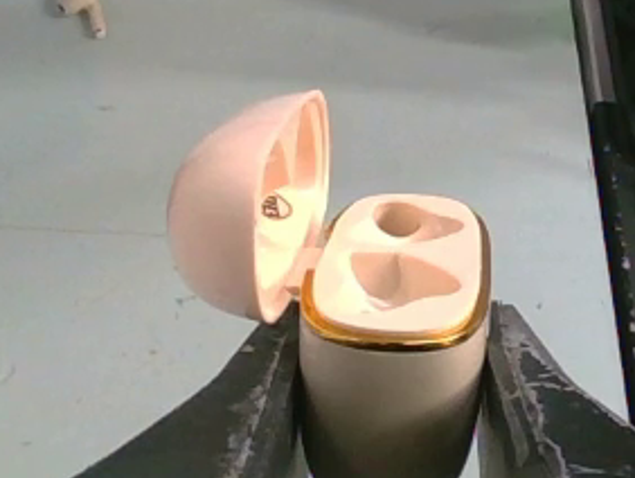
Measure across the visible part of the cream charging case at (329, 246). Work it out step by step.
True span ≈ 5.0 cm
Edges: (242, 111), (467, 457)
Span in the image = √((467 − 242)² + (457 − 111)²) = 413 px
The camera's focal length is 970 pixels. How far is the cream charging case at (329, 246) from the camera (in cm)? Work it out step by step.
Depth = focal length × true span / span in the image = 970 × 5.0 / 413 = 11.7 cm
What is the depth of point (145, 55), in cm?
45.8
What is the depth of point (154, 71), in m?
0.455
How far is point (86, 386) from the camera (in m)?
0.360
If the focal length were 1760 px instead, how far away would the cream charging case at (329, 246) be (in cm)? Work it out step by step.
Depth = focal length × true span / span in the image = 1760 × 5.0 / 413 = 21.3 cm
